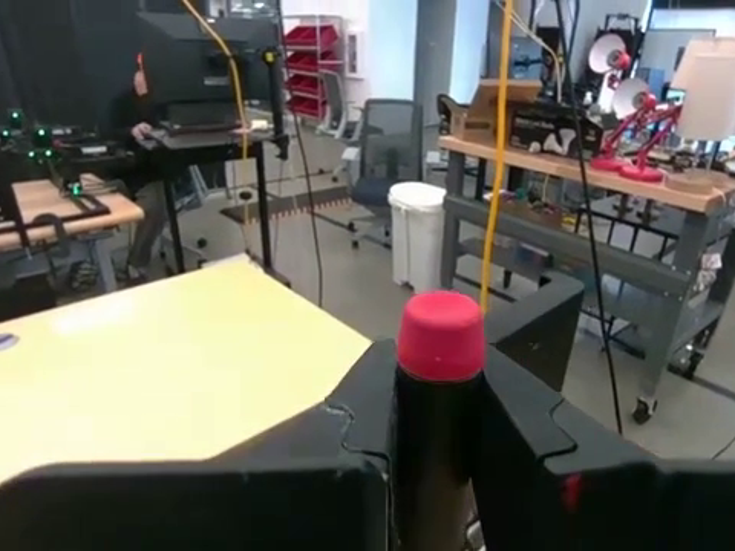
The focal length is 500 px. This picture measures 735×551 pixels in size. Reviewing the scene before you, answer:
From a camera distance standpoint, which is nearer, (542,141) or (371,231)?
(542,141)

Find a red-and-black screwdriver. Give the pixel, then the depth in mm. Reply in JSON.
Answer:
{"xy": [441, 389], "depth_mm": 83}

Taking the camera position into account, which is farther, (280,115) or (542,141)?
(280,115)

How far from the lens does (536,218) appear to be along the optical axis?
237.2 cm

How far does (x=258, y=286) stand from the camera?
1484 millimetres

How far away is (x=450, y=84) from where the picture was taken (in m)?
5.337

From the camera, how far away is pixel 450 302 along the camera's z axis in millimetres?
88

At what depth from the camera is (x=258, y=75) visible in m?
2.402

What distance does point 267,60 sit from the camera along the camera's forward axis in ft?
7.752

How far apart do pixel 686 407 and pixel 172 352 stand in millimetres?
2155

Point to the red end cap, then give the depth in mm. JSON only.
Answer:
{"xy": [441, 332], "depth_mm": 82}

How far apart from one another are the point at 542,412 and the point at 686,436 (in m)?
2.397

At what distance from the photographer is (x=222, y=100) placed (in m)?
2.436

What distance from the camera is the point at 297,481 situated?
3.5 cm

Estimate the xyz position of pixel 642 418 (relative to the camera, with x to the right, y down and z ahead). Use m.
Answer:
(1.174, 0.612, 2.047)

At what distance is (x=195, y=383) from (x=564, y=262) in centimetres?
182.2

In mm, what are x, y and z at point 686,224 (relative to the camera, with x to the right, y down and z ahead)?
(1129, -182, 1693)

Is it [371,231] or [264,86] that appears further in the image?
[371,231]

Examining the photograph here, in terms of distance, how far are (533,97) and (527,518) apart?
2242 mm
